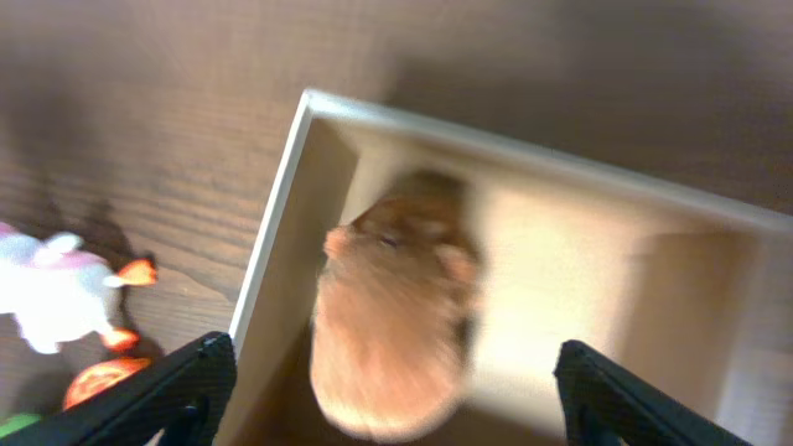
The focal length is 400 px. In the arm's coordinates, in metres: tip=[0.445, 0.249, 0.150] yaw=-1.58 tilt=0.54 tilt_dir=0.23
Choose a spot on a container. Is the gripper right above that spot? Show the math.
Container: at (639, 265)
Going straight down, the gripper lands at: (417, 323)
Offset right in the image ≈ 0.124 m
Offset up in the image ≈ 0.022 m
Image right, in the arm's axes = (cos(yaw), sin(yaw)) = (cos(-1.58), sin(-1.58)) = (-0.009, -1.000)
Image up, in the arm's axes = (-sin(yaw), cos(yaw)) = (1.000, -0.009)
Move = offset right × image right + offset up × image up = 0.124 × (-0.009, -1.000) + 0.022 × (1.000, -0.009) = (0.021, -0.124) m
Target = tip + move = (0.445, 0.249) + (0.021, -0.124) = (0.466, 0.125) m
Distance to move = √(0.021² + (-0.124)²) = 0.126 m
Lined up (within 0.02 m)? 0.126 ≥ 0.02, so no
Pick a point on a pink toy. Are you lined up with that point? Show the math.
Pink toy: at (62, 284)
Going straight down, the gripper lands at: (417, 323)
Offset right in the image ≈ -0.216 m
Offset up in the image ≈ 0.009 m
Image right, in the arm's axes = (cos(yaw), sin(yaw)) = (cos(-1.58), sin(-1.58)) = (-0.009, -1.000)
Image up, in the arm's axes = (-sin(yaw), cos(yaw)) = (1.000, -0.009)
Move = offset right × image right + offset up × image up = -0.216 × (-0.009, -1.000) + 0.009 × (1.000, -0.009) = (0.011, 0.216) m
Target = tip + move = (0.445, 0.249) + (0.011, 0.216) = (0.456, 0.465) m
Distance to move = √(0.011² + 0.216²) = 0.216 m
Lined up (within 0.02 m)? 0.216 ≥ 0.02, so no
